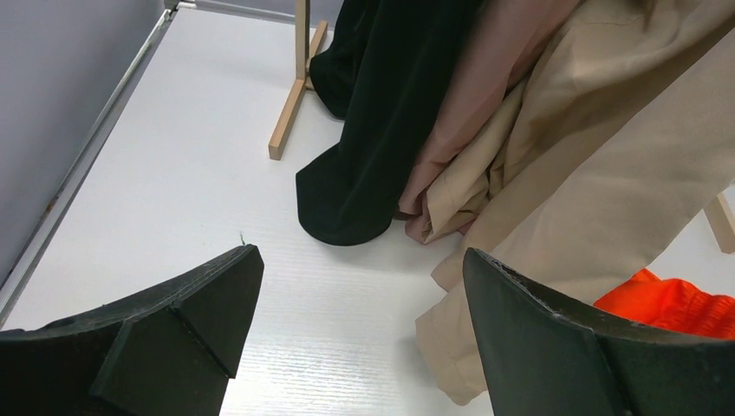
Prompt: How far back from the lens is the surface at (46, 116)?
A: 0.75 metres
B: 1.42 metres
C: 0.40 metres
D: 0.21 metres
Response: C: 0.40 metres

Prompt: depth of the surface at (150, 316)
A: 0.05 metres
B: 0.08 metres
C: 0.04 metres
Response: B: 0.08 metres

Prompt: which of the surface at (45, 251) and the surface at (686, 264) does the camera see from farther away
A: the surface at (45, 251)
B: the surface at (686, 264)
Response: B: the surface at (686, 264)

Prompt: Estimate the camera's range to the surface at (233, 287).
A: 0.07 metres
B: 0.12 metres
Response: B: 0.12 metres

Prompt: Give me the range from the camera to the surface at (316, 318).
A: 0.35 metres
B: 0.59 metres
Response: A: 0.35 metres

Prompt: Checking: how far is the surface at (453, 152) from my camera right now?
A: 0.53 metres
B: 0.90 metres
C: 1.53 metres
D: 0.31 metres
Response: D: 0.31 metres

